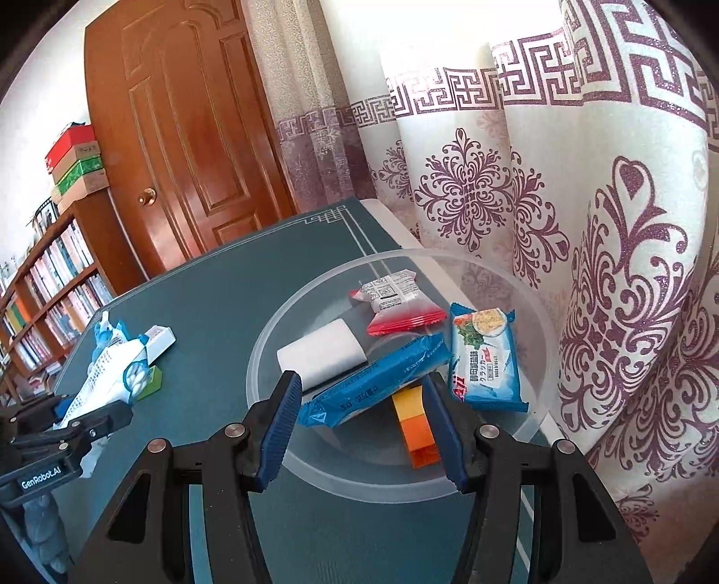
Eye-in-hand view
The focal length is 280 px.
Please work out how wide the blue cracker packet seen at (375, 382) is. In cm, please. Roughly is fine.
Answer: 2 cm
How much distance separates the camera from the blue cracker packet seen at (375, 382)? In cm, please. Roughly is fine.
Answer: 15 cm
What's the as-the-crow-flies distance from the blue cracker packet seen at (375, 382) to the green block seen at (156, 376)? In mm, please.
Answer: 266 mm
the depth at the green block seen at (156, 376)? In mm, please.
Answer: 247 mm
